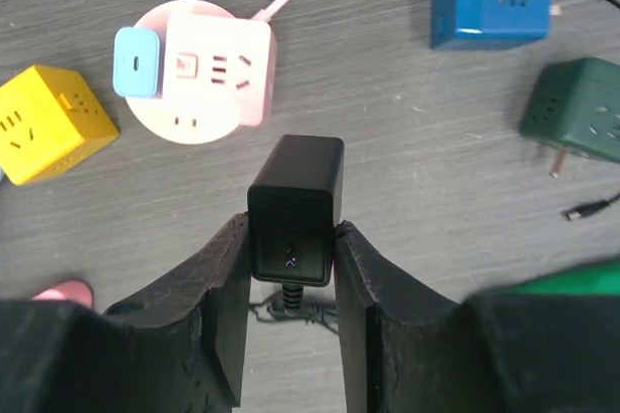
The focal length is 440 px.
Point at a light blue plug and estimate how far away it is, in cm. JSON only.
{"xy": [137, 65], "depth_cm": 26.4}
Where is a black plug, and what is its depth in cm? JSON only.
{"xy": [296, 187], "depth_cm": 12.4}
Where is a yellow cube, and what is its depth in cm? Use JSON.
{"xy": [42, 126], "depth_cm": 28.2}
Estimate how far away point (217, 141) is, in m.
0.340
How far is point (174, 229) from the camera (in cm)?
35.1
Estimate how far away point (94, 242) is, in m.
0.355
